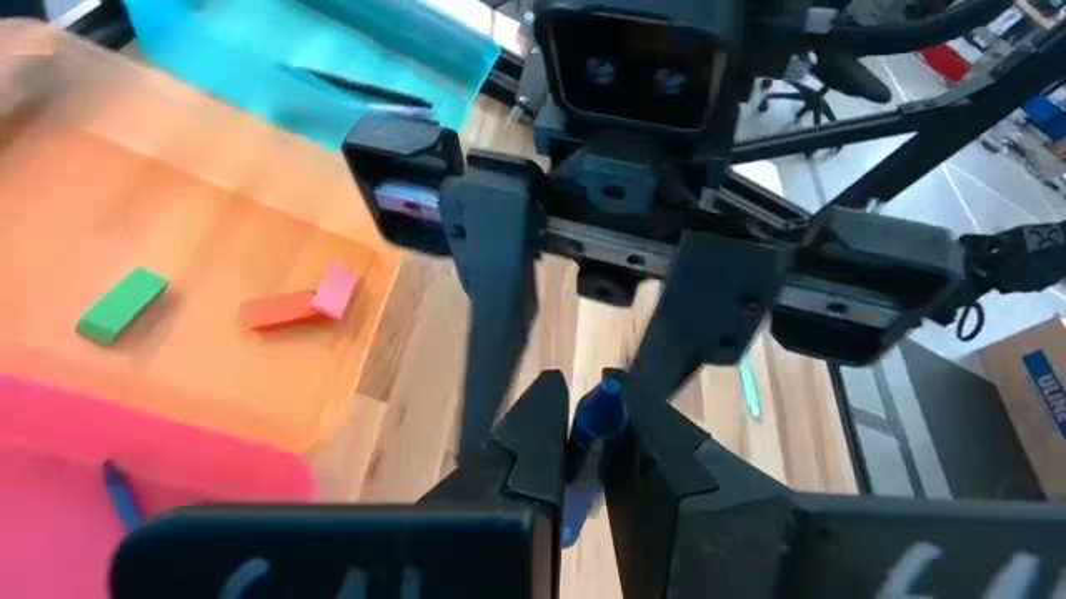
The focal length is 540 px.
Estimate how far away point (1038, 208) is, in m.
3.626
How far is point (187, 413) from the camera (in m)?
0.296
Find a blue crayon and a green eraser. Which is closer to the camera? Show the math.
Blue crayon: at (595, 408), depth ~ 9.3 cm
Green eraser: at (122, 306), depth ~ 30.1 cm
Comparison: 9.3 < 30.1
Closer: blue crayon
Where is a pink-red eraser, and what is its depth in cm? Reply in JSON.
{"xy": [335, 290], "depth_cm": 36.4}
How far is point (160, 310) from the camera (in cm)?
31.7
